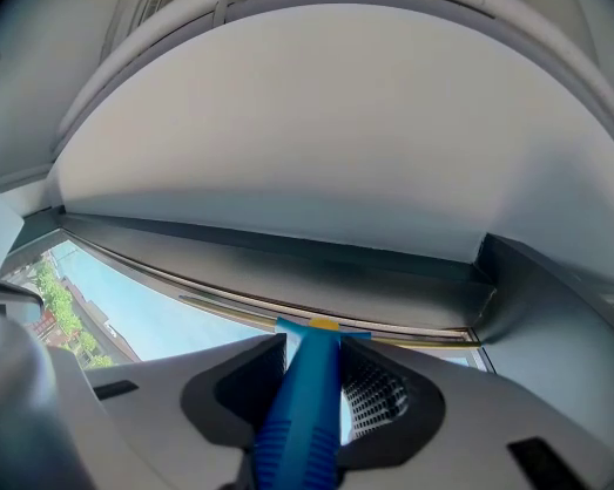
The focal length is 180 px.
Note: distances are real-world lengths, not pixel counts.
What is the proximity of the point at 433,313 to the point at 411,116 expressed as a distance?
0.677 ft

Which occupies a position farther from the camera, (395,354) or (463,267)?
(463,267)

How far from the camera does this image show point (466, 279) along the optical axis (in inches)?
5.93

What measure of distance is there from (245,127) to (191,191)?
0.124 m

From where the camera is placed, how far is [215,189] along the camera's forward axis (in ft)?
0.722

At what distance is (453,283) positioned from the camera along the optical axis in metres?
0.151

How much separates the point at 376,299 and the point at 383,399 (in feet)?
0.402

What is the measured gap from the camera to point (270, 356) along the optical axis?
8.7 cm

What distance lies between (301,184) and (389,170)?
9.4 cm

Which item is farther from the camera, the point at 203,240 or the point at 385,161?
the point at 203,240

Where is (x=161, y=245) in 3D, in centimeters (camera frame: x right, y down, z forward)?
(-22.7, -0.1, 23.5)

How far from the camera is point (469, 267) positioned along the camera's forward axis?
166 mm

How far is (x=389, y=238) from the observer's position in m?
0.189

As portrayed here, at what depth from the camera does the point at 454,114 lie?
4.78 inches

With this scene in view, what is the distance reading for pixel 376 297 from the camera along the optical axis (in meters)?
0.177

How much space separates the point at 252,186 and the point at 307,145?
0.262 feet

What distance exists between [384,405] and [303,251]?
0.510ft

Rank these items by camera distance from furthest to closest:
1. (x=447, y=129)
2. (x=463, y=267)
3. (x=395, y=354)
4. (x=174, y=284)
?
(x=174, y=284) → (x=463, y=267) → (x=447, y=129) → (x=395, y=354)

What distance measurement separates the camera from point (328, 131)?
16.3cm

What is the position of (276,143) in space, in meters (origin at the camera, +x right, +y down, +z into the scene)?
(-0.034, -0.112, 0.180)

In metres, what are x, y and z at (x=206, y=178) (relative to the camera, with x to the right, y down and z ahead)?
(-0.137, -0.091, 0.218)

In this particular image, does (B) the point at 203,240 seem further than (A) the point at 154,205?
No

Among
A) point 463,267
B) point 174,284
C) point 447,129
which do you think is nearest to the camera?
point 447,129
